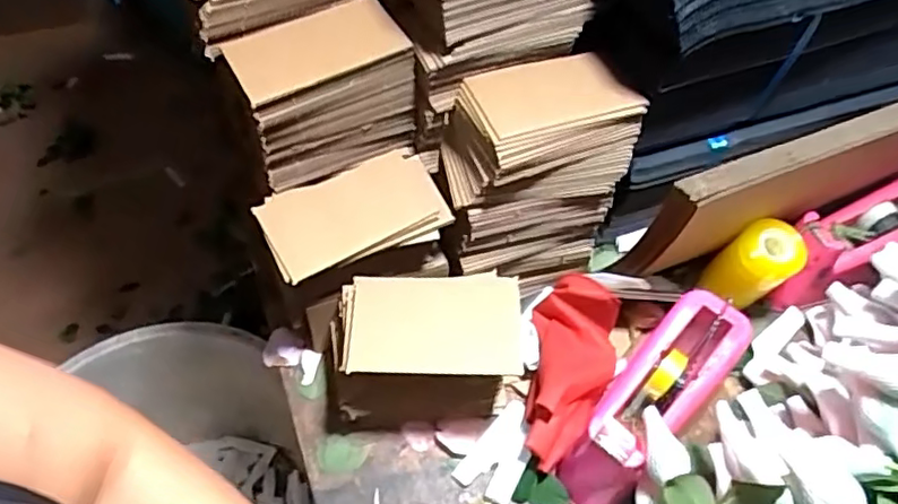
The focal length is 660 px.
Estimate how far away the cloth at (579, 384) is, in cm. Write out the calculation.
Edges: (566, 275), (554, 467)
True span ≈ 17.6 cm
Span in the image = √((566 - 554)² + (467 - 275)²) = 192 px
Distance from the camera = focal length × true span / span in the image = 660 × 17.6 / 192 = 60.5 cm
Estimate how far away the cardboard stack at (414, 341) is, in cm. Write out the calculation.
Edges: (332, 351), (520, 351)
True span ≈ 17.1 cm
Span in the image = 520 - 332 = 188 px
Distance from the camera = focal length × true span / span in the image = 660 × 17.1 / 188 = 60.0 cm
